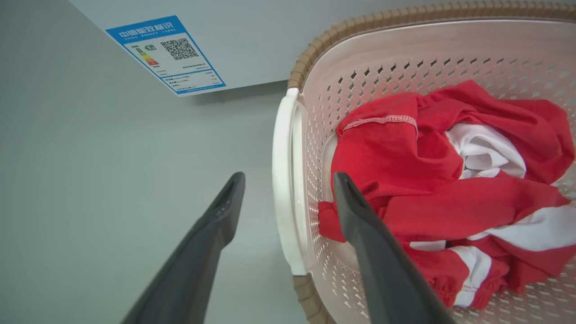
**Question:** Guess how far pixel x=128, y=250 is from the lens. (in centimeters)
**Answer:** 29.8

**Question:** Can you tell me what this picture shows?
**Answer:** A two-fingered gripper hovers by a perforated basket holding red and white cloth, on a grey-green surface near a white object with a blue energy label.

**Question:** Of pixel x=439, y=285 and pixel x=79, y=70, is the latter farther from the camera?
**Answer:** Yes.

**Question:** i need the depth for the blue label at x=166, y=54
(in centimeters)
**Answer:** 23.3

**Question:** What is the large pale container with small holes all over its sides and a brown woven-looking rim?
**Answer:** It is a laundry-style basket.

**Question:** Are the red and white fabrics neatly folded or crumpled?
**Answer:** They are crumpled together in a loose heap.

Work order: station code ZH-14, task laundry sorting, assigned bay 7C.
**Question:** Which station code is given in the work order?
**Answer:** ZH-14

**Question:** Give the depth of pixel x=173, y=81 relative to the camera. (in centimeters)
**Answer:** 27.8

